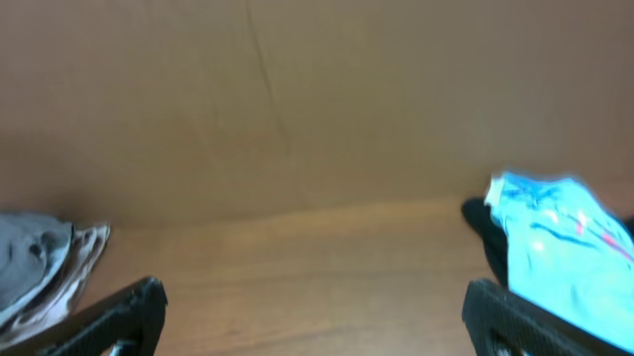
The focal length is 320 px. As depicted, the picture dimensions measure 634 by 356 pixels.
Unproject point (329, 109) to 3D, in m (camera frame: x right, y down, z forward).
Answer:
(0.025, -0.110, 0.525)

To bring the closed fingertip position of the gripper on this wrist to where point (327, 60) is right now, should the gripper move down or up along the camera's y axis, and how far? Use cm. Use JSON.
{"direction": "up", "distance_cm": 20.5}

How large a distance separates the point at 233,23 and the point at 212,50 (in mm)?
53

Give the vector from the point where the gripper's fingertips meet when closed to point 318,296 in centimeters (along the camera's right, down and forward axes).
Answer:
(0.7, 15.7, 41.7)

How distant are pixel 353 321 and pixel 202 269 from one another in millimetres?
300

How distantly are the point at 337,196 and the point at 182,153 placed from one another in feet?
1.010

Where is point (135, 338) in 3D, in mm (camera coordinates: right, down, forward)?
(-46, 42, 81)

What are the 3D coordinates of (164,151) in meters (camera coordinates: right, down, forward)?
(-0.275, -0.045, 0.590)

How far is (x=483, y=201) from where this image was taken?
562 mm

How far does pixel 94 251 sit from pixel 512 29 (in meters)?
0.851

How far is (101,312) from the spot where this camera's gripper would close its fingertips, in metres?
0.053

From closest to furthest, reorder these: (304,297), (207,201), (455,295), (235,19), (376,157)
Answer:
(235,19)
(455,295)
(304,297)
(376,157)
(207,201)

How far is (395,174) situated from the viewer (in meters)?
0.612

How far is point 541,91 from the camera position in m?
0.496

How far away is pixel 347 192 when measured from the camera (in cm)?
64.6

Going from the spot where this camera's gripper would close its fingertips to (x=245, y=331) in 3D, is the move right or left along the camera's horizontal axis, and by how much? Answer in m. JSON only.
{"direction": "left", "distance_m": 0.105}

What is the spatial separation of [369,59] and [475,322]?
1.435 feet

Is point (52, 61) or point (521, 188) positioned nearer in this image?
point (52, 61)

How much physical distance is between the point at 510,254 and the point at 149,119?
616mm

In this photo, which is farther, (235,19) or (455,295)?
(455,295)

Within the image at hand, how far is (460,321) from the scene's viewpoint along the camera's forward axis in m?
0.439

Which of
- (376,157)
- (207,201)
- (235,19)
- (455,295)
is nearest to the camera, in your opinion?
(235,19)

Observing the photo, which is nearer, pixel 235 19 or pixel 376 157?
pixel 235 19

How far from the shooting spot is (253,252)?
2.004ft

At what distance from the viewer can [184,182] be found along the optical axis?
641 millimetres

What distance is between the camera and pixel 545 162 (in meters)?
0.584

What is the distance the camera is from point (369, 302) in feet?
1.602
